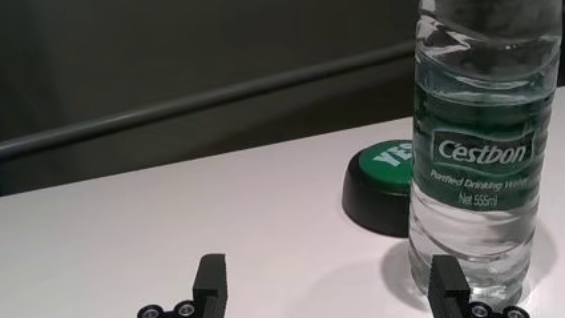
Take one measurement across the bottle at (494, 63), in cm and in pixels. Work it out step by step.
Real span ~ 6.1 cm
Opposite edges: (415, 61), (557, 66)
Apparent span = sqrt((557 - 415)**2 + (66 - 61)**2) = 142 px
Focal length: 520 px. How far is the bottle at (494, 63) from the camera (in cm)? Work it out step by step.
Depth = focal length * real span / apparent span = 520 * 6.1 / 142 = 22.3 cm
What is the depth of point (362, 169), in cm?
35.1
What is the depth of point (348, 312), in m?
0.279
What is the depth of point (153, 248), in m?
0.342
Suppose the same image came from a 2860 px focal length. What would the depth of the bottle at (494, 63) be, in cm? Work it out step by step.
Depth = focal length * real span / apparent span = 2860 * 6.1 / 142 = 122.9 cm
